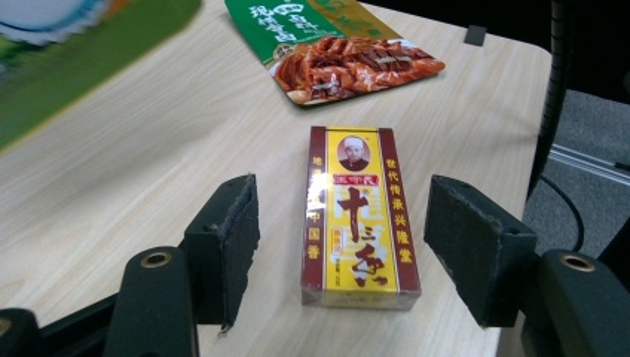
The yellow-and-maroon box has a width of 2.2 in.
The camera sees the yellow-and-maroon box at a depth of 7.1 in.
